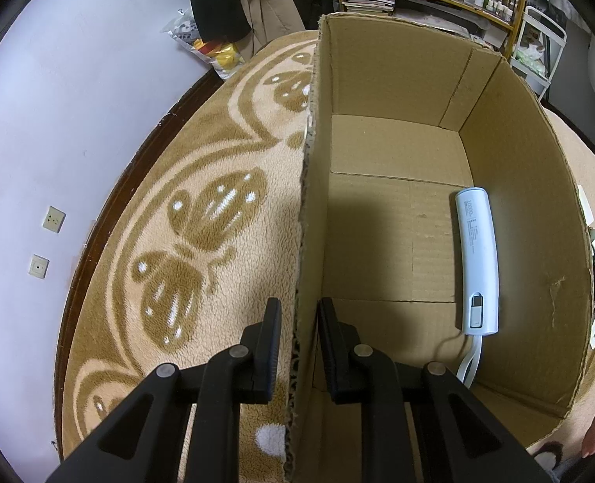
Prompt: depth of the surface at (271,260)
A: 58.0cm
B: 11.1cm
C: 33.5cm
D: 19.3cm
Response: D

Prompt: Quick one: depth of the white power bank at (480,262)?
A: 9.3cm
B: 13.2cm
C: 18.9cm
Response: B

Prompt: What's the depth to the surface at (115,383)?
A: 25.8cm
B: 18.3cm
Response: B

